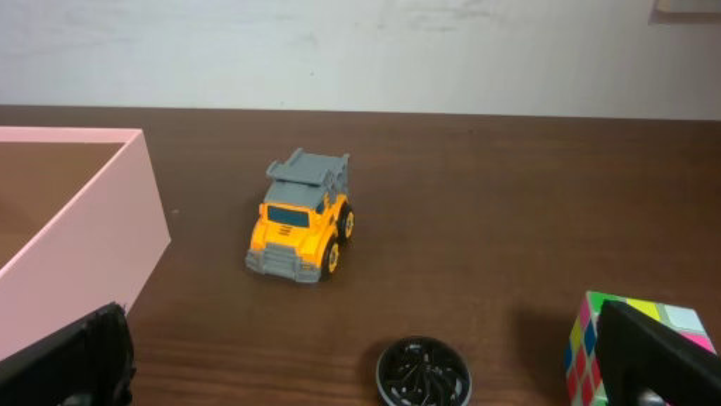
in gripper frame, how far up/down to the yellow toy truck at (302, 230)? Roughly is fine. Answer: 4 inches down
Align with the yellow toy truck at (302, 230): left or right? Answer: Left
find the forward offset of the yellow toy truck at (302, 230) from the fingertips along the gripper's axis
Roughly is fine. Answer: 8 inches
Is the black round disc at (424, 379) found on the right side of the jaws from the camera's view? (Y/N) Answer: Y
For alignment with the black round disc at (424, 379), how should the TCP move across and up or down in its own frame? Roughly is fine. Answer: 2 inches to the right, 5 inches down
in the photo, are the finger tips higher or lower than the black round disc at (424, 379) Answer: Higher
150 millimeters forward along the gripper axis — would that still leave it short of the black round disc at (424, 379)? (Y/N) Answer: N
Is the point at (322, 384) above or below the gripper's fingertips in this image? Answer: Below
